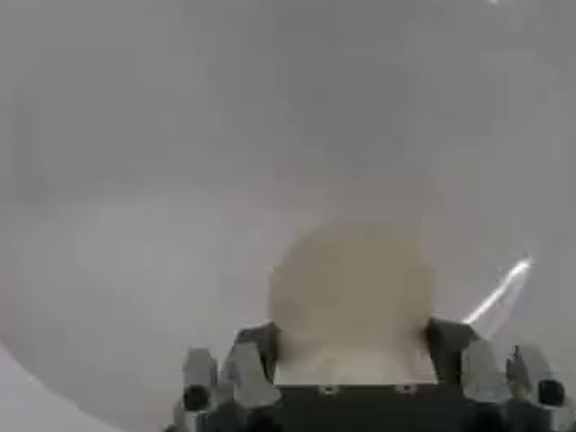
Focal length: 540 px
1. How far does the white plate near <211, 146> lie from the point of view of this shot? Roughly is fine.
~27 cm
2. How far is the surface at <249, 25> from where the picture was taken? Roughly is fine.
~26 cm
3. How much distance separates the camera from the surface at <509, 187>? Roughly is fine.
~30 cm
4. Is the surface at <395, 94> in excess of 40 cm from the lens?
no
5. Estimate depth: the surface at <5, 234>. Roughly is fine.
~25 cm
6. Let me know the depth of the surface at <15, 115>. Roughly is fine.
~25 cm
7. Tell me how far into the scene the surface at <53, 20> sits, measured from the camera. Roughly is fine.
~25 cm
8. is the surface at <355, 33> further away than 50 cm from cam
no
